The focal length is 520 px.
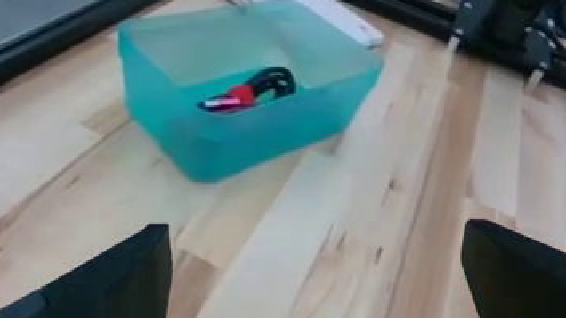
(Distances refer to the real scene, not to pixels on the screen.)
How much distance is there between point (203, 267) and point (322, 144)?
0.165 metres

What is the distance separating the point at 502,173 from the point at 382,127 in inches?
4.52

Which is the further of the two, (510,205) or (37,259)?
(510,205)

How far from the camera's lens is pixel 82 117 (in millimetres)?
384

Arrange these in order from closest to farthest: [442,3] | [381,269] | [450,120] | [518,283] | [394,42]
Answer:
[518,283], [381,269], [450,120], [394,42], [442,3]

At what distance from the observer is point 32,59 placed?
411mm

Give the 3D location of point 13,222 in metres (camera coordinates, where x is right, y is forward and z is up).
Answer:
(-0.159, 0.299, -0.038)

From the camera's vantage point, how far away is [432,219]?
39.7cm

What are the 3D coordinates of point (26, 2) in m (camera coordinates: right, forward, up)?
(-1.038, 2.051, 0.633)

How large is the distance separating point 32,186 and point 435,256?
0.902 feet

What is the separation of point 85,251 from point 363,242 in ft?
0.597

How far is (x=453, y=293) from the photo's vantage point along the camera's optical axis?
1.134 feet

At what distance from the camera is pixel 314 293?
31.7cm

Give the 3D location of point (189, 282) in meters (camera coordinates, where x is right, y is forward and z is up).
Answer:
(-0.054, 0.300, -0.071)

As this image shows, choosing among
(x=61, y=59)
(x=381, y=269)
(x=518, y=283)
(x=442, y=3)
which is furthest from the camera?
(x=442, y=3)

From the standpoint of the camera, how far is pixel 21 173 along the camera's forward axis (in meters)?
0.329

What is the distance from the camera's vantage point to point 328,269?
1.096ft

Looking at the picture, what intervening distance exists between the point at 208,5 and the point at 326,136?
23.6 centimetres

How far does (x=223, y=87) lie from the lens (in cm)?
46.1

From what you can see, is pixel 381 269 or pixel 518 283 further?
pixel 381 269

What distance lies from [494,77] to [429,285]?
368 millimetres

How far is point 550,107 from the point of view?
596 millimetres

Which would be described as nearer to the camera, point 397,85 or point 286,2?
point 286,2
